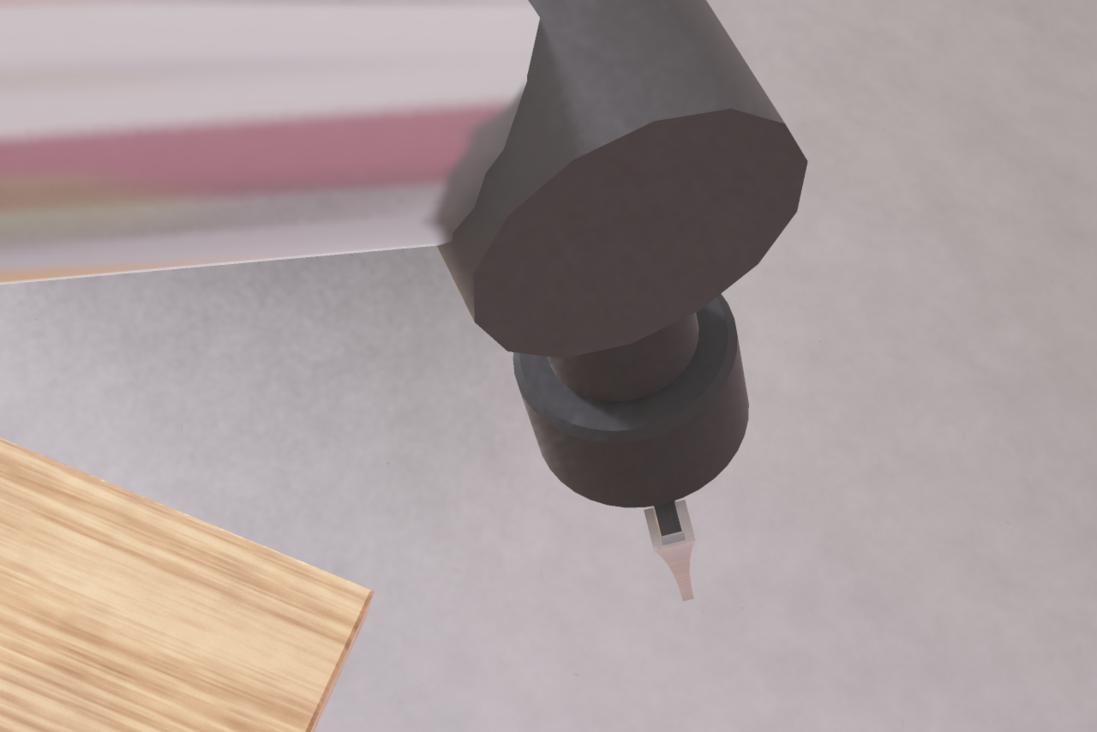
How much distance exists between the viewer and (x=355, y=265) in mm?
2046

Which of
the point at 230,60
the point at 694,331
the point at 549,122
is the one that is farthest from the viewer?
the point at 694,331

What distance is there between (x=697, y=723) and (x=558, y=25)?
1.378 metres

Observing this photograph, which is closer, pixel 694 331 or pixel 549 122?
pixel 549 122

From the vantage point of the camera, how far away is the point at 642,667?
5.985 feet

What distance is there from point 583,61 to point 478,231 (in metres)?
0.052

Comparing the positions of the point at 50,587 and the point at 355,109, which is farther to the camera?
the point at 50,587

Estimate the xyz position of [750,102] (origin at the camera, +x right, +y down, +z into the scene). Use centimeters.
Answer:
(5.3, -6.9, 49.9)

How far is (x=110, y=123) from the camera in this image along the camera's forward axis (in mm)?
424

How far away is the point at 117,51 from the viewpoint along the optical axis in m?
0.427

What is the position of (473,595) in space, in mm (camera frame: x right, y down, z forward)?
(-72, 220, 1829)

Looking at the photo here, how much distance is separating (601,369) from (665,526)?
74 millimetres

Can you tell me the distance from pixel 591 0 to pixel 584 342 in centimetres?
10.3

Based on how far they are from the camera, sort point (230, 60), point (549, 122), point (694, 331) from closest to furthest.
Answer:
point (230, 60), point (549, 122), point (694, 331)

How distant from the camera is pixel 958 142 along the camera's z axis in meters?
2.403

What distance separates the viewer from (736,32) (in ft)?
7.980

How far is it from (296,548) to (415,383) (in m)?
0.241

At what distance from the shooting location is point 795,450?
2.033 metres

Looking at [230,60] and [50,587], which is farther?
[50,587]

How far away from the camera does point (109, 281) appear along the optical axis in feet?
6.412

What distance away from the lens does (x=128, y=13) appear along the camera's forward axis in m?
0.432

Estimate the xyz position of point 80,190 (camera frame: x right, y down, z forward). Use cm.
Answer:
(-10.4, -3.9, 42.5)

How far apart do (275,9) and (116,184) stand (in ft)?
0.200
